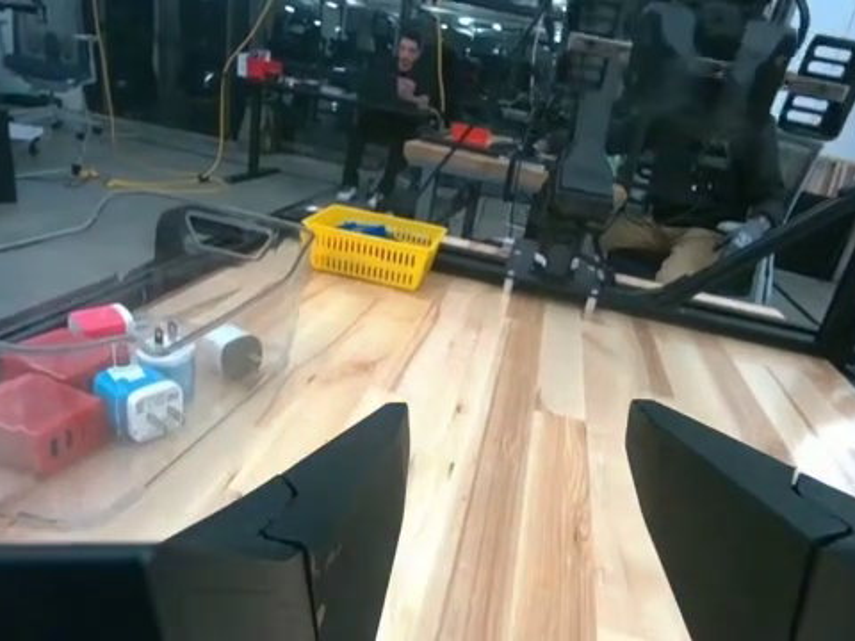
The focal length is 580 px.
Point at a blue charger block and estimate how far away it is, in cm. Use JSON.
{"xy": [143, 397], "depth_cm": 33.6}
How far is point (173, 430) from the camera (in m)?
0.365
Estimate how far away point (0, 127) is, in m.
3.096
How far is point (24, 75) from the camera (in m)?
4.238
